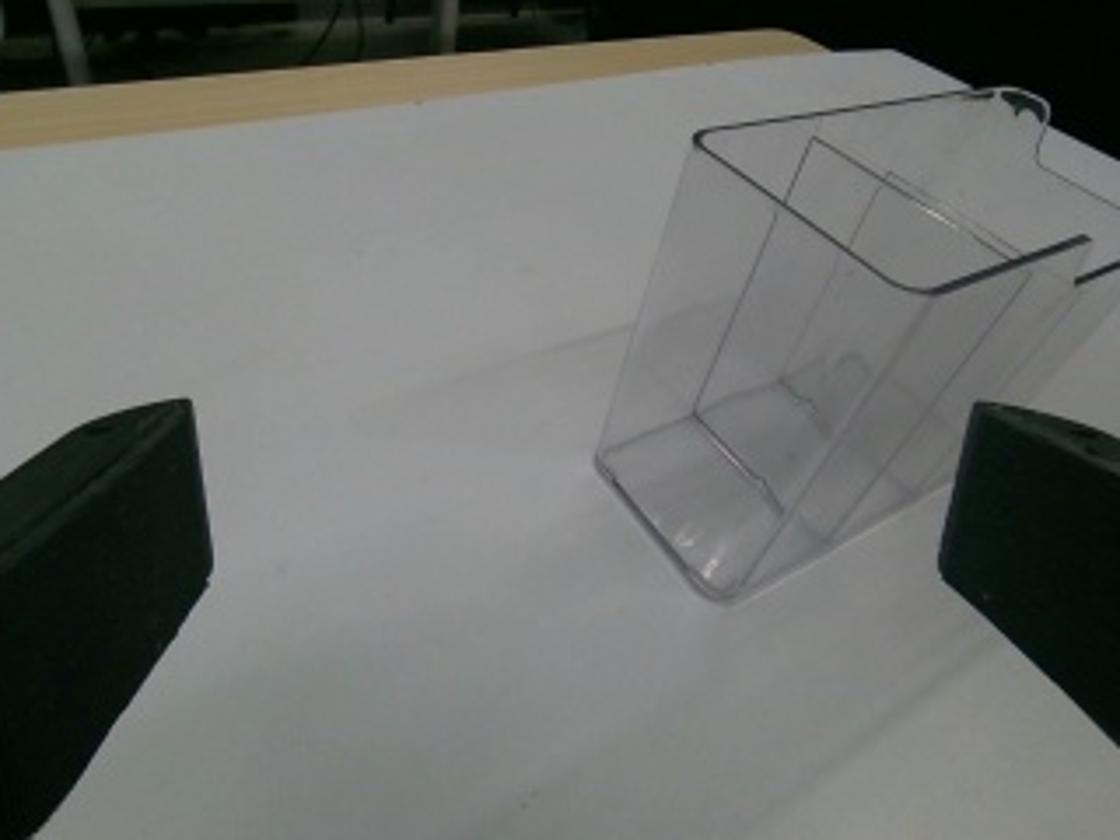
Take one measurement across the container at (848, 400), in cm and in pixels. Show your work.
Real span: about 16.2 cm
Edges: (622, 495), (1042, 98)
Span in the image = sqrt((1042 - 622)^2 + (495 - 98)^2) = 578 px
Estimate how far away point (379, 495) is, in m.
0.21
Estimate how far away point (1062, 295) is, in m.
0.17
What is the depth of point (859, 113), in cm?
18.6
